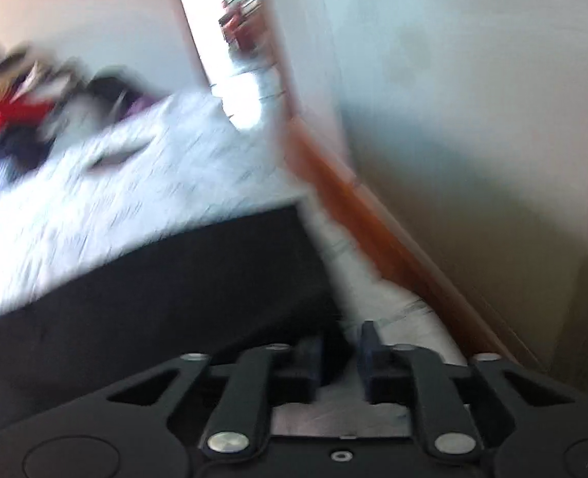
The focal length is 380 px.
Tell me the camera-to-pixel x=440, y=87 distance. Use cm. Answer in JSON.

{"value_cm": 44.3}

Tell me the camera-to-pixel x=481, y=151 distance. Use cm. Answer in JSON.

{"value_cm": 41.1}

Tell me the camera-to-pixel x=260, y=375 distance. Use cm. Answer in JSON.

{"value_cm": 8.0}

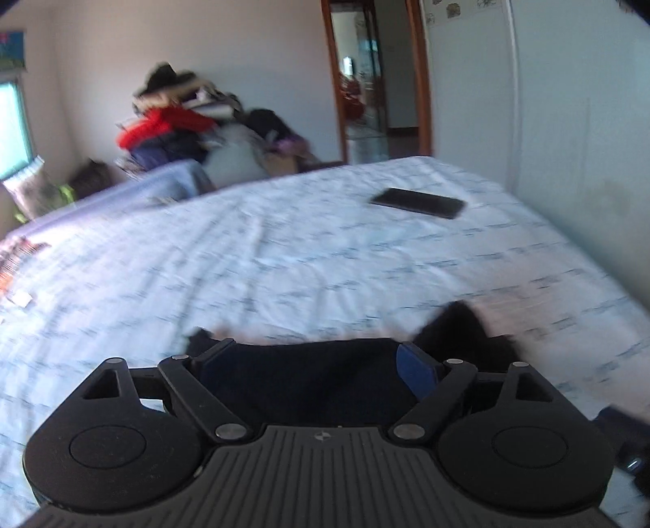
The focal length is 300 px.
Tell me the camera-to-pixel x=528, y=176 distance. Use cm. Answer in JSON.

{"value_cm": 71.9}

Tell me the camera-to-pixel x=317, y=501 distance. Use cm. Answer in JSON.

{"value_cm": 4.1}

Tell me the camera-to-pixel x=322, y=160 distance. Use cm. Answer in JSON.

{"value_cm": 259.7}

